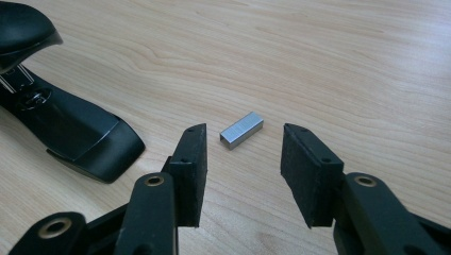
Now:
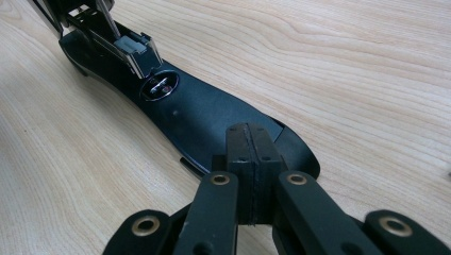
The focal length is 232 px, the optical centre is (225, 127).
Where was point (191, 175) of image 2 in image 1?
[55, 160]
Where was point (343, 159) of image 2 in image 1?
[163, 139]
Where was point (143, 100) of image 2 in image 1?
[18, 110]
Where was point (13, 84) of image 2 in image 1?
out of view
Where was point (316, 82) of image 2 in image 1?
[159, 91]
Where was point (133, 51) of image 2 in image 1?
[2, 73]
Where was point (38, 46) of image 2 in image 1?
out of view
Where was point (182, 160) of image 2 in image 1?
[48, 151]
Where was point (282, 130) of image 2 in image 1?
[118, 123]
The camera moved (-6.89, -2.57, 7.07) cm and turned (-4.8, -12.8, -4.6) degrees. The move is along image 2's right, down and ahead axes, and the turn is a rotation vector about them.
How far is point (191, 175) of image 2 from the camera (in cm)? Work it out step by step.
Same point in image 1: (55, 160)
Lens distortion: small
Without the rotation = (55, 160) rotated by (4.8, 12.8, 4.6) degrees = (124, 127)
Disparity in x = 124 - 191 = -67 px
Pixels from centre = 124 - 225 = -101 px
Depth = (focal length * move right - pixels from centre * move ahead) / disparity = (232 * (-6.89) - (-101) * 7.07) / (-67) = (-1598.48 - (-714.07)) / (-67) = -884.41 / (-67) = 13.2 cm
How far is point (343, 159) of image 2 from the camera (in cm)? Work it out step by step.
Same point in image 1: (163, 139)
Lens distortion: small
Without the rotation = (163, 139) rotated by (4.8, 12.8, 4.6) degrees = (216, 117)
Disparity in x = 216 - 343 = -127 px
Pixels from centre = 216 - 225 = -9 px
Depth = (focal length * move right - pixels from centre * move ahead) / disparity = (232 * (-6.89) - (-9) * 7.07) / (-127) = (-1598.48 - (-63.63)) / (-127) = -1534.85 / (-127) = 12.1 cm
